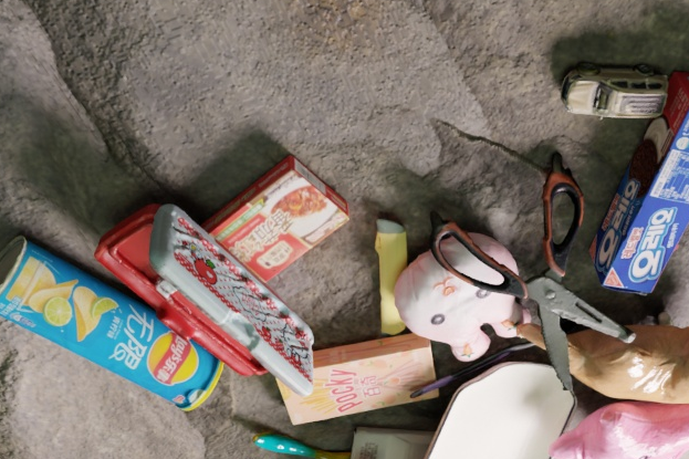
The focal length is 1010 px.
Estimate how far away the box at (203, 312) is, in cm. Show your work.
Edges: (121, 222), (312, 391)
True size across the view ~ 21.9 cm
Size in the image = sqrt((312 - 121)**2 + (391 - 222)**2) = 255 px
Depth = focal length * true size / size in the image = 1010 * 21.9 / 255 = 86.7 cm
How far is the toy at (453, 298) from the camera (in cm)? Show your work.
Edges: (409, 330), (516, 262)
True size across the view ~ 12.2 cm
Size in the image = sqrt((516 - 409)**2 + (330 - 262)**2) = 127 px
Depth = focal length * true size / size in the image = 1010 * 12.2 / 127 = 97.0 cm
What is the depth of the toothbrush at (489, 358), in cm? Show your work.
Edges: (414, 396), (570, 321)
True size across the view ~ 17.8 cm
Size in the image = sqrt((570 - 414)**2 + (396 - 321)**2) = 173 px
Depth = focal length * true size / size in the image = 1010 * 17.8 / 173 = 103.9 cm
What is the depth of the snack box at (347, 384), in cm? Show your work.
Edges: (280, 392), (433, 362)
True size across the view ~ 15.9 cm
Size in the image = sqrt((433 - 280)**2 + (392 - 362)**2) = 156 px
Depth = focal length * true size / size in the image = 1010 * 15.9 / 156 = 102.9 cm
